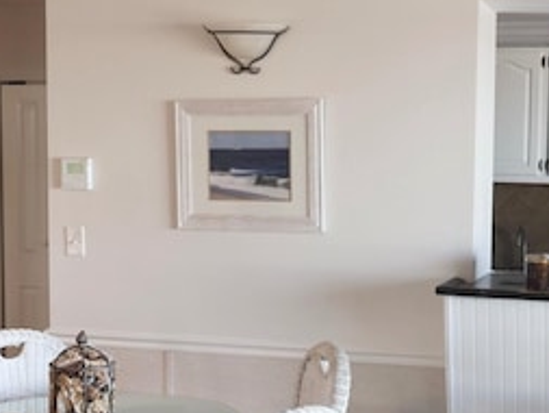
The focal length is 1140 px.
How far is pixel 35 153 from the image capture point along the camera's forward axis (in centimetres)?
631

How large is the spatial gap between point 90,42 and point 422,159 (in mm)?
1394

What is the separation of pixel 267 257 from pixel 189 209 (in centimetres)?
36

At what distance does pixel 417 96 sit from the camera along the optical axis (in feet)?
13.5

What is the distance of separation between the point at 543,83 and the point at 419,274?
192 centimetres

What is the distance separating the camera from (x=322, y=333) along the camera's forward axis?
4.27m

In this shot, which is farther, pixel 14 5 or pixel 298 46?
pixel 14 5

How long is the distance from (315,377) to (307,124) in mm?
1047

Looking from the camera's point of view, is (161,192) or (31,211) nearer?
(161,192)

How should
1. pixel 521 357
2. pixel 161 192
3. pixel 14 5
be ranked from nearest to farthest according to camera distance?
pixel 521 357, pixel 161 192, pixel 14 5

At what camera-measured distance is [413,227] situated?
4.13 metres

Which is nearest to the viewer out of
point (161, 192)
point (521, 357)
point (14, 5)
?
point (521, 357)

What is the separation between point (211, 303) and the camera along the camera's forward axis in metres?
4.43

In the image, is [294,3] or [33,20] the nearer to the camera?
[294,3]

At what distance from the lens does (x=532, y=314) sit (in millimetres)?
3725

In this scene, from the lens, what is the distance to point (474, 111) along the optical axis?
4.03 metres

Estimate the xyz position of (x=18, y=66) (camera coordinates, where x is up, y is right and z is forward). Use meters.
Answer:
(0.73, -1.34, 6.28)

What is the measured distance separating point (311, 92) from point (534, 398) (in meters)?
1.38

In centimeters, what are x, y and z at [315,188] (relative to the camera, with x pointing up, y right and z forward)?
(7, 15, 423)

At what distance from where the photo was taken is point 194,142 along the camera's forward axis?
4407 mm

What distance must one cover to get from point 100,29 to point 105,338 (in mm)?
1200

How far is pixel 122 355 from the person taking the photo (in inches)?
180

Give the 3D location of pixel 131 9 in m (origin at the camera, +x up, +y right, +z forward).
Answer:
(0.74, -0.54, 4.49)
